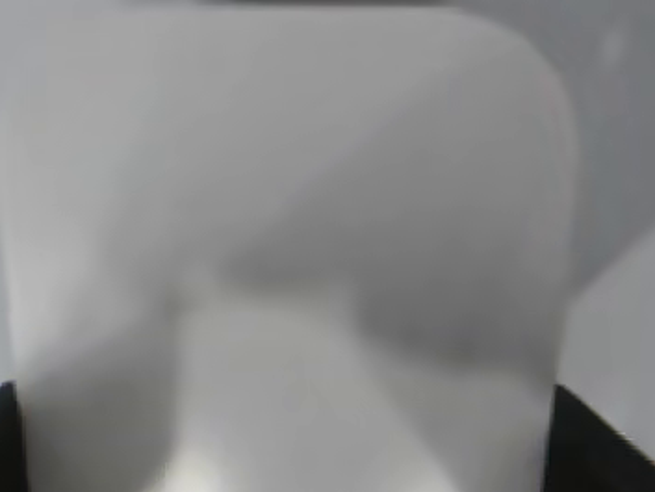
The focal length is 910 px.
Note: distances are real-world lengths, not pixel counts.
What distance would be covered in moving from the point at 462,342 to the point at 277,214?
0.083ft

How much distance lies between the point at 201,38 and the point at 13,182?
26 mm

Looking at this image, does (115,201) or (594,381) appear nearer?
(115,201)

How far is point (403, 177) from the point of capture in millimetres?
97

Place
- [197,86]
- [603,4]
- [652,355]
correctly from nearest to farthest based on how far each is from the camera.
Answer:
[197,86] → [603,4] → [652,355]

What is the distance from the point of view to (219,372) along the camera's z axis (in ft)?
0.334

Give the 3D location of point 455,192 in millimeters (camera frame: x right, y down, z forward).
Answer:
(14, -6, 98)

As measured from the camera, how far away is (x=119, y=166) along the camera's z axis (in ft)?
0.317

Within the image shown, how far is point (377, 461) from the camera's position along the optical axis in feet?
0.346

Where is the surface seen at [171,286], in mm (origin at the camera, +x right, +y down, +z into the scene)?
(-17, 4, 99)

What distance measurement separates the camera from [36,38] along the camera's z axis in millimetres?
138

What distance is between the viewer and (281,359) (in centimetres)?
10.1

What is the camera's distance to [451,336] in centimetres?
10.2

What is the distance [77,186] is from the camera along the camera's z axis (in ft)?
0.319

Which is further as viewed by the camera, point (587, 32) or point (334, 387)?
point (587, 32)

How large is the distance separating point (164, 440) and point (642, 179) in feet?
0.287

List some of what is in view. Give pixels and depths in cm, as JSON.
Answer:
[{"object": "eraser", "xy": [284, 303], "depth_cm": 10.0}]

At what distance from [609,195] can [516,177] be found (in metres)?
0.055
